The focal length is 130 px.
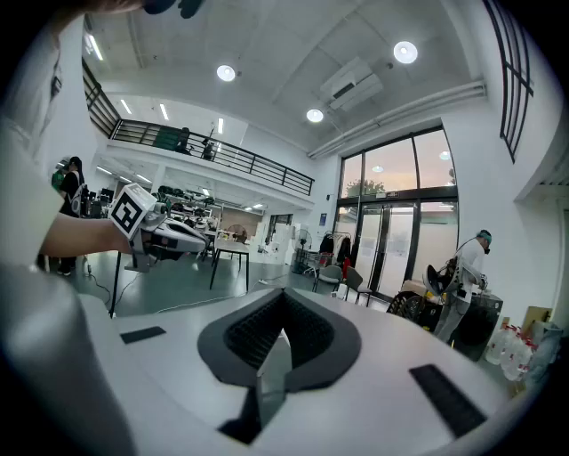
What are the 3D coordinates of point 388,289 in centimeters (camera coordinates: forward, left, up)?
(262.7, -256.2, -165.6)

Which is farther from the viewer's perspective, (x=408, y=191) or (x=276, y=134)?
(x=276, y=134)

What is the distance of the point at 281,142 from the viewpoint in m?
5.194

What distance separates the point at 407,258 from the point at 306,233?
3.090 metres

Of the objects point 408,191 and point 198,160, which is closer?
point 408,191

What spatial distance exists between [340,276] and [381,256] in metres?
1.448

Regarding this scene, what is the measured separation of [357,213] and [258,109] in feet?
17.434

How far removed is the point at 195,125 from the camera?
157.45 inches

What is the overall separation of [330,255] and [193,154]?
18.475 feet

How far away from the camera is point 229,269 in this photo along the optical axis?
3390 mm

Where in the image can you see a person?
(469, 268)

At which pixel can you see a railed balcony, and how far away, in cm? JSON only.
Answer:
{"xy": [213, 157], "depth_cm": 392.2}

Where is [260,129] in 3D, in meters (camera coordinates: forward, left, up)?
(4.770, 0.982, 3.736)

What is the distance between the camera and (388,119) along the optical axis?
8.864 ft

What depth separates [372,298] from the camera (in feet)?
9.173

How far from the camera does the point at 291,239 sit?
561.0cm

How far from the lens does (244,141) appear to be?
4.523m

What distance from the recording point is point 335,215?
4.706 metres

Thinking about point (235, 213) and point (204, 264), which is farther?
point (235, 213)
